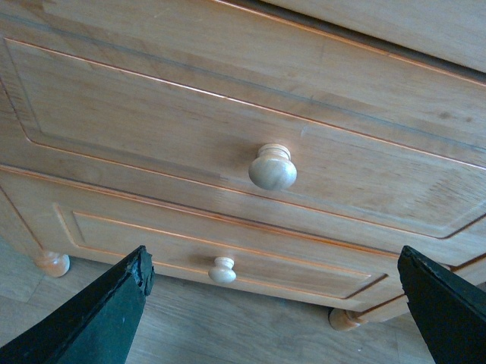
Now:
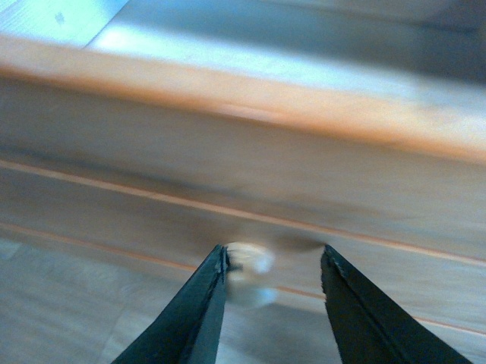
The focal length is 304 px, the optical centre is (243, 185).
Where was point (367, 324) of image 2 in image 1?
on the gripper
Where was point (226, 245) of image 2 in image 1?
moved
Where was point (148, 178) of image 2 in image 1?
moved
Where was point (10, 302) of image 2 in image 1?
out of view
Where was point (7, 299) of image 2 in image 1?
out of view
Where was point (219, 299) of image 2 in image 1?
on the gripper
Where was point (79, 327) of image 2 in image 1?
out of view
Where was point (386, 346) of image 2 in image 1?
on the gripper
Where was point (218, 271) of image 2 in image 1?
on the gripper
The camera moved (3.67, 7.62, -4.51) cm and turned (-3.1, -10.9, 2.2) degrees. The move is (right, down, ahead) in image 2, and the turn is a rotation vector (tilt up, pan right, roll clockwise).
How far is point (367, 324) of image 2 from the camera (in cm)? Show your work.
Same point in image 1: it moves with the camera, so can't triangulate
Depth by eye ≈ 6.7 cm
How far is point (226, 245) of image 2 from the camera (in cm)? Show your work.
Same point in image 1: it moved, so can't triangulate
Depth by eye ≈ 10.2 cm
